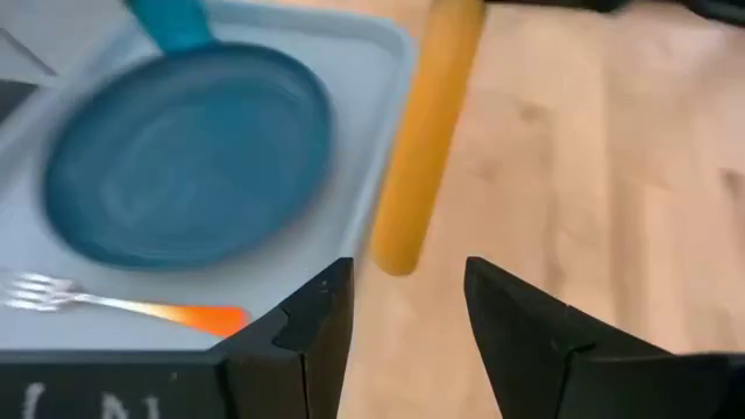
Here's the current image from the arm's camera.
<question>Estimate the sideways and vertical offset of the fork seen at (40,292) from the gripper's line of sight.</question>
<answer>26.9 centimeters to the left and 10.0 centimeters down</answer>
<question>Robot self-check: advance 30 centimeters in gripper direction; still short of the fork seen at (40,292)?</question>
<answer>no</answer>
